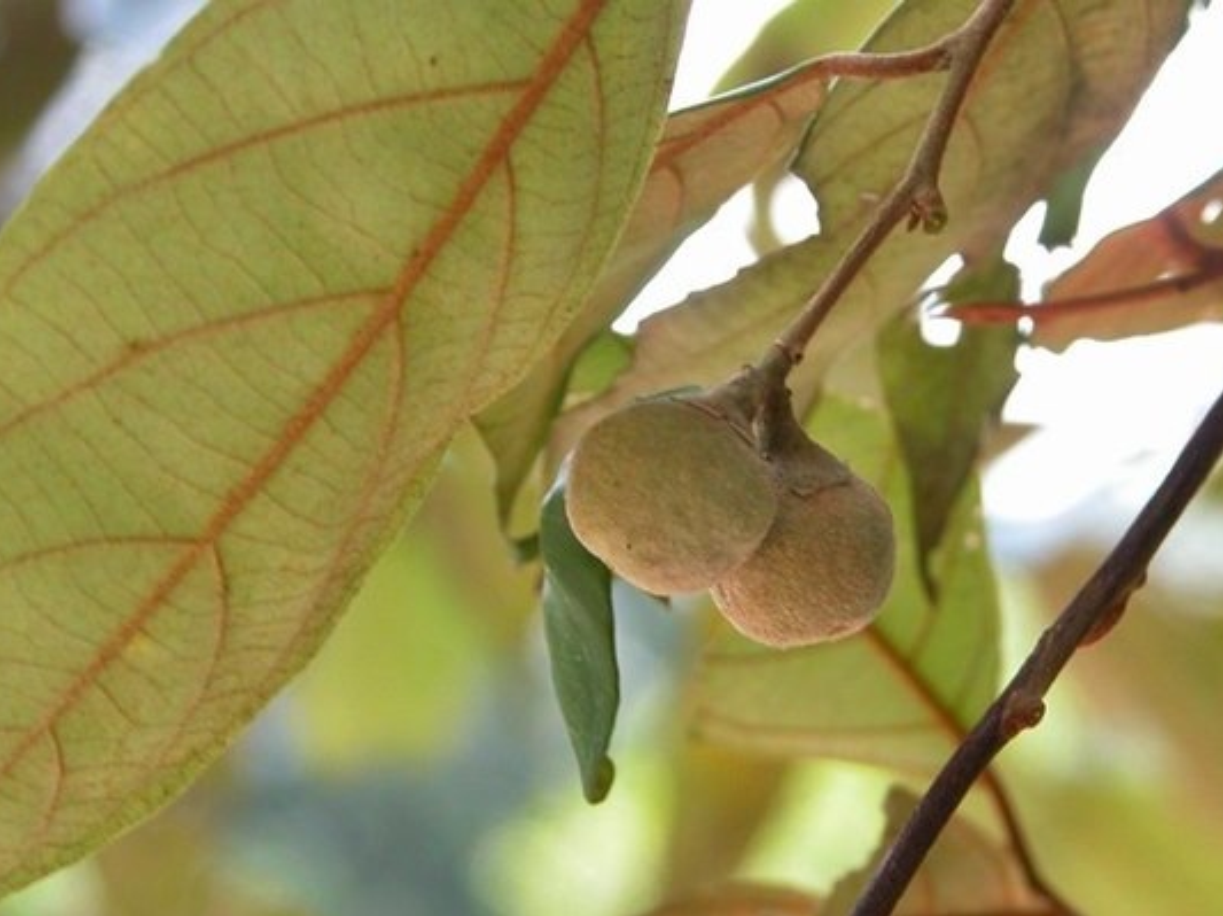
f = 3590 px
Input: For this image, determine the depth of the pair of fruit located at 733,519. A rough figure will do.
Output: 30 cm.
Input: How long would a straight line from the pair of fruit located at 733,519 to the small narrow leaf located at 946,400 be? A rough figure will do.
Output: 12 cm.
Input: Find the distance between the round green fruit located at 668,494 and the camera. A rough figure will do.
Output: 30 cm.
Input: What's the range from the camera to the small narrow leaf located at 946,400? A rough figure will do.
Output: 41 cm.
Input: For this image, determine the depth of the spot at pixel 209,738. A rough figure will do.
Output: 34 cm.
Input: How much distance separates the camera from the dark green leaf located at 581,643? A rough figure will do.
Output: 32 cm.
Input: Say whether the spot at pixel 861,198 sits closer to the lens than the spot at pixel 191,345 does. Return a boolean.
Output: False
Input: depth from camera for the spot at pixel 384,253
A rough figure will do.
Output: 32 cm.
